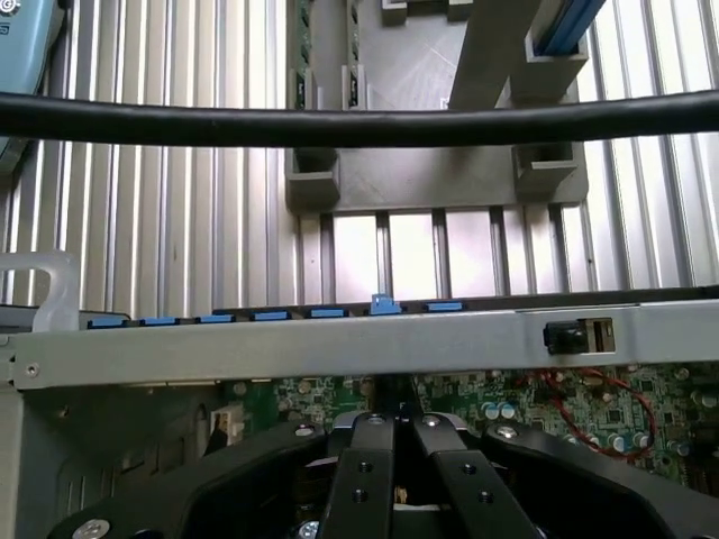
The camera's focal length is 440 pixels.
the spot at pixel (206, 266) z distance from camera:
31.1 centimeters
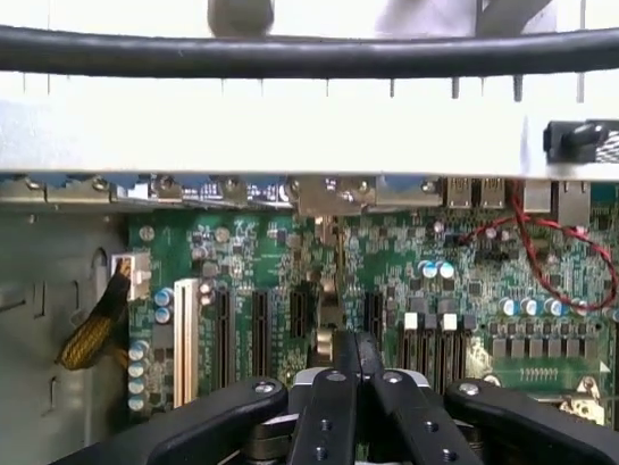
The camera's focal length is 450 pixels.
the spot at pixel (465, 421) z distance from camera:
10.3 centimeters
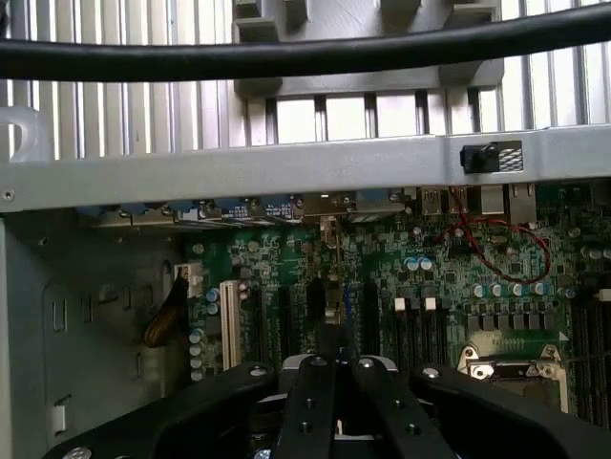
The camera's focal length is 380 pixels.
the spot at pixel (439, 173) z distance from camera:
12.1 centimeters
